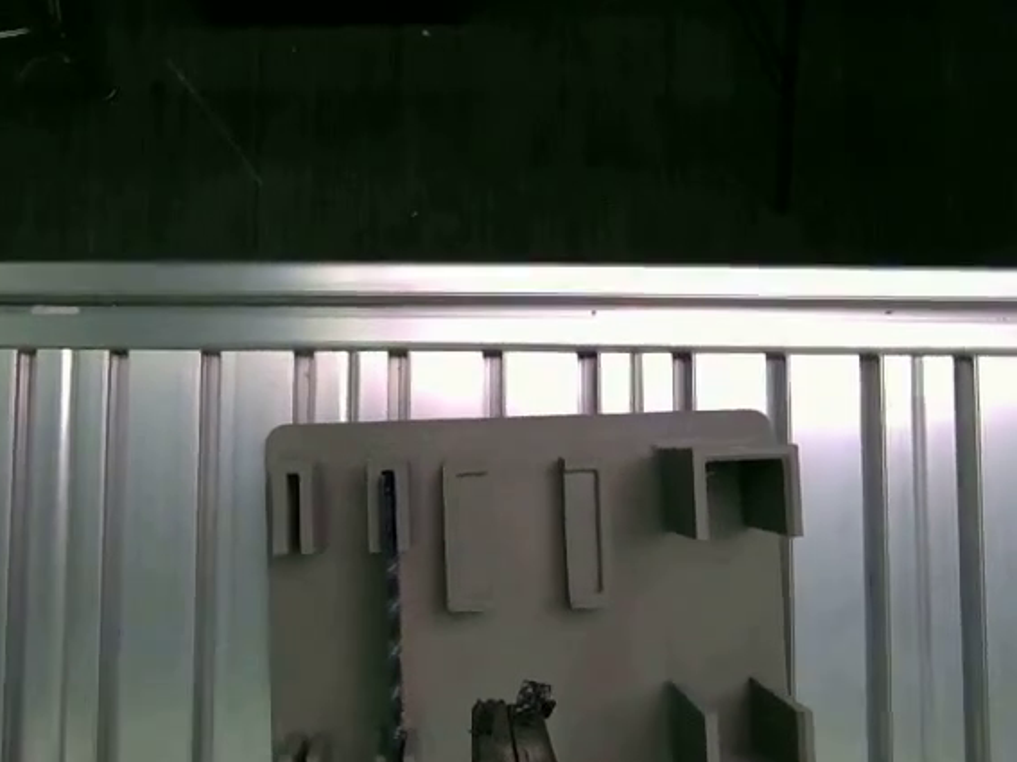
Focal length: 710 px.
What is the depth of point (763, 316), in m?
0.298
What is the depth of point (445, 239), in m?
1.092
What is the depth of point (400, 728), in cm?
27.5
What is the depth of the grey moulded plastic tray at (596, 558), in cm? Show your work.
Physical size ~ 21.0 cm
Opposite edges: (272, 623), (786, 610)
Size in pixels = sqrt((786 - 272)**2 + (623 - 610)**2) = 514 px
Distance = focal length * physical size / size in pixels = 710 * 21.0 / 514 = 29.0 cm
